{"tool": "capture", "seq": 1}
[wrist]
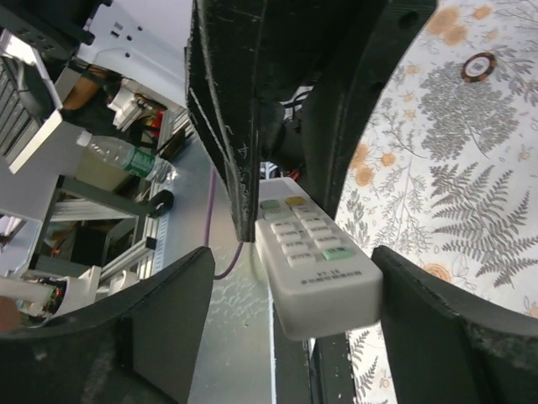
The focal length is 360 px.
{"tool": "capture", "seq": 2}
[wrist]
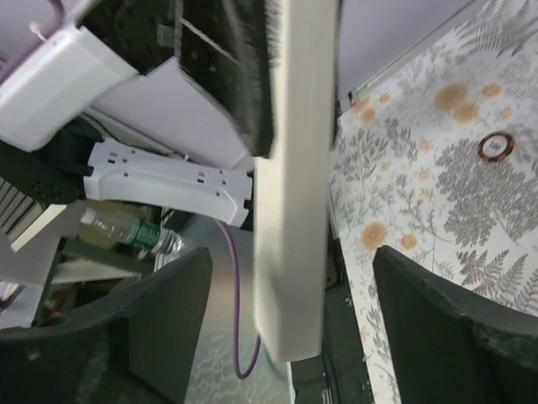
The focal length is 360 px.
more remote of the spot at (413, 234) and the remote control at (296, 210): the spot at (413, 234)
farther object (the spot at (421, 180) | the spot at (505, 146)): the spot at (421, 180)
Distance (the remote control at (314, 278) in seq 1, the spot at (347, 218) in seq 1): 38.1 cm
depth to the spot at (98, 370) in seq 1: 6.3 cm
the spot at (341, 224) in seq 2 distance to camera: 54.7 cm
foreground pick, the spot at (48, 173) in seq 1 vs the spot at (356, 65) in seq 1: the spot at (356, 65) in seq 1
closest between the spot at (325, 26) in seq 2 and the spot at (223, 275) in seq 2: the spot at (325, 26) in seq 2
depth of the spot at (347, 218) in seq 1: 48.8 cm
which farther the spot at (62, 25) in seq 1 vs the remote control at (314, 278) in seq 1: the spot at (62, 25) in seq 1
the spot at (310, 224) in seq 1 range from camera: 16.1 cm
